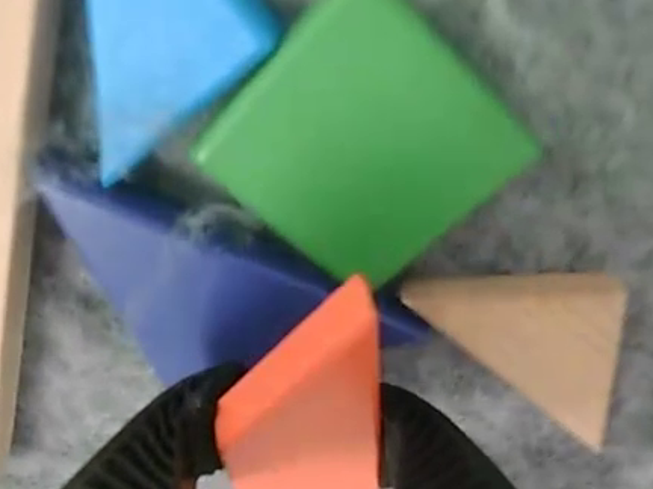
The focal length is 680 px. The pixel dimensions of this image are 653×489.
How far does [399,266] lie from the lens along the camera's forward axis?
0.102 metres

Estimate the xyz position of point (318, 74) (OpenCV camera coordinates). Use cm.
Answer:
(-0.1, -2.1, 8.8)

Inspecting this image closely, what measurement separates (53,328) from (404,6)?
0.082 m

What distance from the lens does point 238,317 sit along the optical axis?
10.9 cm

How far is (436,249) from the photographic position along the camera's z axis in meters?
0.110

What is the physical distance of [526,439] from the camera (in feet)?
0.418

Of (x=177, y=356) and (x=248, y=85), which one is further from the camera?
(x=177, y=356)

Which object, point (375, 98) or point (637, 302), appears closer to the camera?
point (375, 98)

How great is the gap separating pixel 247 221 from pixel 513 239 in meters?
0.042

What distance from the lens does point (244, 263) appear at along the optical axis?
104 millimetres

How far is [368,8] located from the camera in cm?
8.4

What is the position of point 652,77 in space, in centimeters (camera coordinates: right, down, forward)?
(4.4, -2.2, 9.5)

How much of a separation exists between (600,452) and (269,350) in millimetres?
66

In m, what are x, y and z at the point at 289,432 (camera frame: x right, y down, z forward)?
(-0.006, 0.028, 0.102)

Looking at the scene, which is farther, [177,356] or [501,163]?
[177,356]

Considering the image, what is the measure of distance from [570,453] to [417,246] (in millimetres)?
58

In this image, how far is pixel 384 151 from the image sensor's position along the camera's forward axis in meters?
0.093

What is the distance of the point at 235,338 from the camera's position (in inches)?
4.40

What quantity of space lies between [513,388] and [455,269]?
2.7 cm

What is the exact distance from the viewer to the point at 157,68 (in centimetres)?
9.0

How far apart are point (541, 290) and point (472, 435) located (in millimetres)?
37
